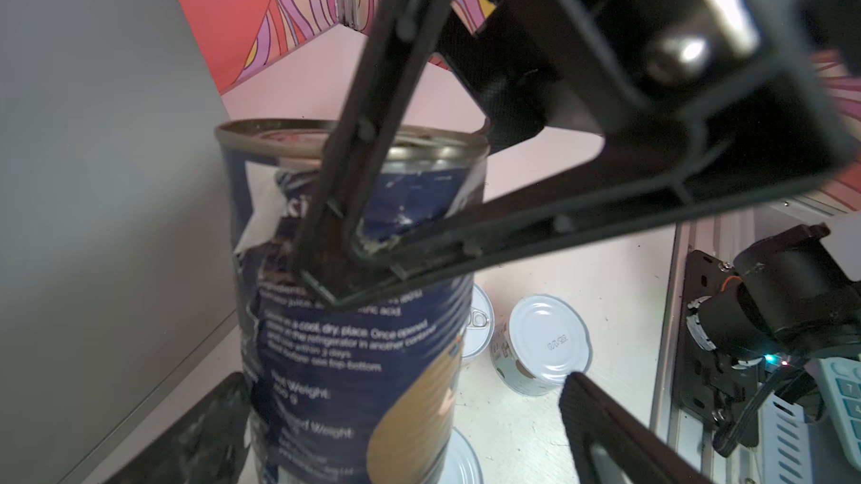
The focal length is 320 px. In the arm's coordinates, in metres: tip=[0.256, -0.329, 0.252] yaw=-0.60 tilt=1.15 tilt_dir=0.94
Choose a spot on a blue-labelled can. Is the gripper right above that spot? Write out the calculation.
Blue-labelled can: at (351, 377)
Going straight down, the gripper lands at: (404, 394)
Error right in the image ≈ -0.014 m
Error up in the image ≈ -0.001 m
Image right, in the arm's axes = (cos(yaw), sin(yaw)) = (cos(-0.60), sin(-0.60)) = (0.825, -0.565)
Image up, in the arm's axes = (-sin(yaw), cos(yaw)) = (0.565, 0.825)
Move = error right · image right + error up · image up = -0.014 · (0.825, -0.565) + (-0.001) · (0.565, 0.825) = (-0.012, 0.007) m
Target = tip + move = (0.256, -0.329) + (-0.012, 0.007) = (0.244, -0.322) m
Distance to move = √((-0.012)² + 0.007²) = 0.014 m
Lined up (within 0.02 m)? 0.014 < 0.02, so yes
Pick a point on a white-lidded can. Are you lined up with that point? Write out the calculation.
White-lidded can: at (541, 343)
Going straight down, the gripper lands at: (404, 394)
Error right in the image ≈ 0.135 m
Error up in the image ≈ 0.072 m
Image right, in the arm's axes = (cos(yaw), sin(yaw)) = (cos(-0.60), sin(-0.60)) = (0.825, -0.565)
Image up, in the arm's axes = (-sin(yaw), cos(yaw)) = (0.565, 0.825)
Move = error right · image right + error up · image up = 0.135 · (0.825, -0.565) + 0.072 · (0.565, 0.825) = (0.152, -0.017) m
Target = tip + move = (0.256, -0.329) + (0.152, -0.017) = (0.408, -0.346) m
Distance to move = √(0.152² + (-0.017)²) = 0.153 m
Lined up (within 0.02 m)? 0.153 ≥ 0.02, so no
